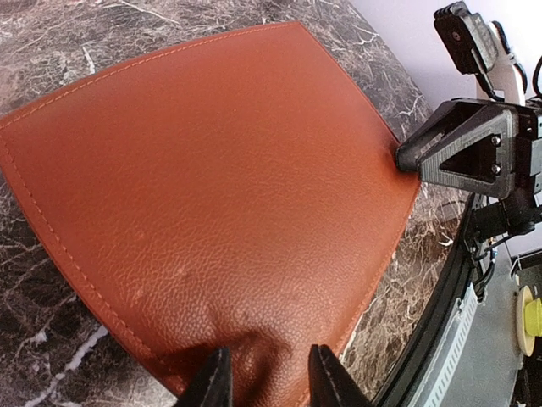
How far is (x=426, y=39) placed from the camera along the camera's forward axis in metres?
0.545

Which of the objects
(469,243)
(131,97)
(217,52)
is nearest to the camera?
(131,97)

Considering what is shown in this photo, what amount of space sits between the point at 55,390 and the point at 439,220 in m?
0.490

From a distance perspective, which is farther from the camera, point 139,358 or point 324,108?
point 324,108

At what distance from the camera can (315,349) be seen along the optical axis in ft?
0.282

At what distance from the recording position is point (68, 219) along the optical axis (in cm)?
8.3

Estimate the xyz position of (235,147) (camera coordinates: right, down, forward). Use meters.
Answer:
(-0.012, -0.025, 0.128)

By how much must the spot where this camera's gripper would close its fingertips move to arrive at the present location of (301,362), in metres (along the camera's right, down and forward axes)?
(0.013, 0.011, 0.015)

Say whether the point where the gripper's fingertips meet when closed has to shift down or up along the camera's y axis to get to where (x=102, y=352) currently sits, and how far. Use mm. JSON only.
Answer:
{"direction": "down", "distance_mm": 33}

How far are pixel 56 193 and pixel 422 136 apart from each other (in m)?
0.221

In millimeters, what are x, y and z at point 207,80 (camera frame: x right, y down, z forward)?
(-28, -62, 134)

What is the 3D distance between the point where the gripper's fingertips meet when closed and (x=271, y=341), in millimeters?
12

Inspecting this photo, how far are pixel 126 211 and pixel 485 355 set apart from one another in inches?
23.29

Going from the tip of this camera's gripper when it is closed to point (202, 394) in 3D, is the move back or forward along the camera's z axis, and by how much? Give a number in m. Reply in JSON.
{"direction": "back", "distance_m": 0.029}

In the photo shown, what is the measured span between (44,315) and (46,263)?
3.1 cm

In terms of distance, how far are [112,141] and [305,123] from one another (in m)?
0.102

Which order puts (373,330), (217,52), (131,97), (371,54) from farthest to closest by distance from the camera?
1. (371,54)
2. (373,330)
3. (217,52)
4. (131,97)

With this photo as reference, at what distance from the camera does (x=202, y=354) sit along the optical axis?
9.1 centimetres

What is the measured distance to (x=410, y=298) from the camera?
0.295m

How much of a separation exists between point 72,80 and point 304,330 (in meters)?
0.234

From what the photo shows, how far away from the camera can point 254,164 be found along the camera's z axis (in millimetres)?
130

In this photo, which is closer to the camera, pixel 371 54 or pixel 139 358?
pixel 139 358

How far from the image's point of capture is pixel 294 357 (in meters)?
0.107

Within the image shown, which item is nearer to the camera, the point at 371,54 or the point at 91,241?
the point at 91,241

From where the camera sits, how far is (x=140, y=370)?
14.6 centimetres

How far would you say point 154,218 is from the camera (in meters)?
0.099

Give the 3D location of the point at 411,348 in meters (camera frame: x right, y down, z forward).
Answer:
(0.165, 0.161, 0.270)
